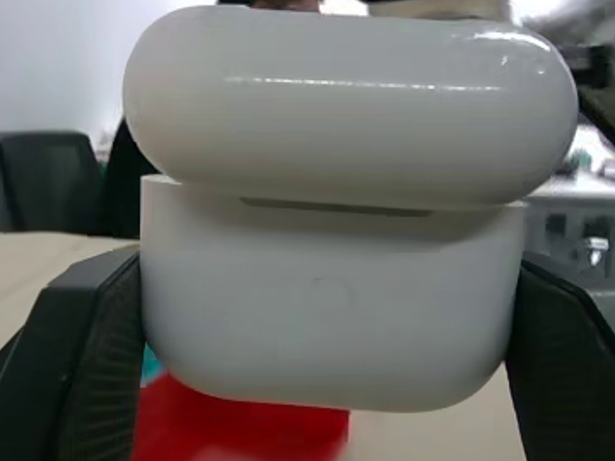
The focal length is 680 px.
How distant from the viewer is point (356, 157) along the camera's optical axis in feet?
0.249

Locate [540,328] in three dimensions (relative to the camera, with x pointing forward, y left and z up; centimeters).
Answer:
(8.6, -2.9, -1.2)

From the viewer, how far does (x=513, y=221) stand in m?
0.085

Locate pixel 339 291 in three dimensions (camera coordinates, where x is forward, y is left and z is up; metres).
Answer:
(0.086, -0.004, -0.008)

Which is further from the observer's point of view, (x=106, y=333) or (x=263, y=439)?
(x=263, y=439)

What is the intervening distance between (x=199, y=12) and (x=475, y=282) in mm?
47

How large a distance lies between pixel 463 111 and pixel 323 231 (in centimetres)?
2.3

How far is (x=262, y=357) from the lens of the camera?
8.8 centimetres

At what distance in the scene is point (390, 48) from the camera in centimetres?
7.7

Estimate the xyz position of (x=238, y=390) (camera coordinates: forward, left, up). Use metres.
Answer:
(0.090, 0.009, -0.021)

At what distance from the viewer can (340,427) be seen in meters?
0.301

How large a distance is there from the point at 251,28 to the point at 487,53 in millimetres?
27

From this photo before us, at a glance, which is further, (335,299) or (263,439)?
(263,439)

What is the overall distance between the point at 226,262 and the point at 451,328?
0.029 meters

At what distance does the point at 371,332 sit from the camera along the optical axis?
0.282 feet

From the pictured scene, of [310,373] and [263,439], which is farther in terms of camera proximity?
[263,439]

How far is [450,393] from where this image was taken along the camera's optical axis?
0.287ft

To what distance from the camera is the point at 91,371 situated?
0.069 m

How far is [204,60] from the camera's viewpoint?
0.076 metres

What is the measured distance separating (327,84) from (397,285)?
2.7 centimetres
